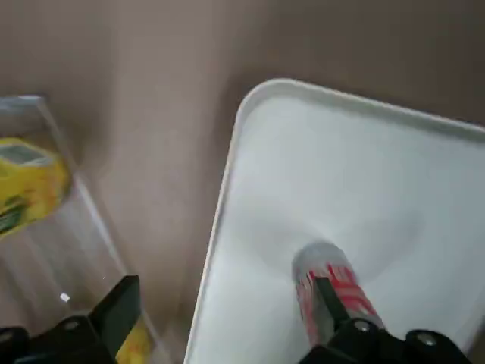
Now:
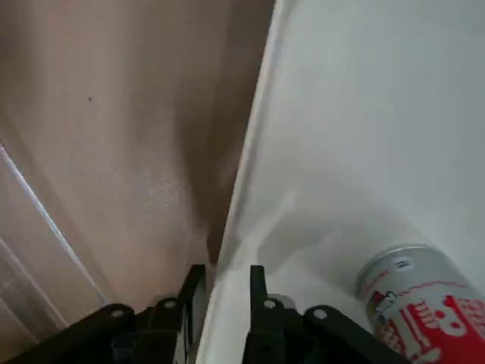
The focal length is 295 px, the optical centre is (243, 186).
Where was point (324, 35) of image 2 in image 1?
[262, 127]
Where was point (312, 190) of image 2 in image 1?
[261, 210]
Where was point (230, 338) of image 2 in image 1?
[213, 315]
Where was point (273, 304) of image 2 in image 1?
on the gripper
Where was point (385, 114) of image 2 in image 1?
[298, 167]
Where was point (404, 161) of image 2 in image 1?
[312, 193]
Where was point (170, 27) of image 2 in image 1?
[181, 121]
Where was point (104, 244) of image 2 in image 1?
[131, 247]
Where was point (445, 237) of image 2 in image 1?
[341, 238]
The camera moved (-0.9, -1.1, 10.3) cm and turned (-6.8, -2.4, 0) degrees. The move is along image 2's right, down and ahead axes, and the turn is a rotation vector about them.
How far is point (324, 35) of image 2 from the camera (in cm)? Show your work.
In image 1: (262, 127)
Lens distortion: small
Corrected for the turn = (262, 127) rotated by (6.8, 2.4, 0) degrees = (275, 89)
Parallax in y = 89 − 35 = 54 px
Pixels from centre = 89 − 186 = -97 px
Depth = (focal length × move down − pixels from centre × move ahead) / parallax = (295 × (-1.1) − (-97) × 10.3) / 54 = (-324.5 − (-999.1)) / 54 = 674.6 / 54 = 12.5 cm
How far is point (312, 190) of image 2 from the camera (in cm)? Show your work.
In image 1: (261, 210)
Lens distortion: small
Corrected for the turn = (261, 210) rotated by (6.8, 2.4, 0) degrees = (273, 175)
Parallax in x = 273 − 312 = -39 px
Pixels from centre = 273 − 243 = 30 px
Depth = (focal length × move right − pixels from centre × move ahead) / parallax = (295 × (-0.9) − 30 × 10.3) / (-39) = (-265.5 − 309) / (-39) = -574.5 / (-39) = 14.7 cm
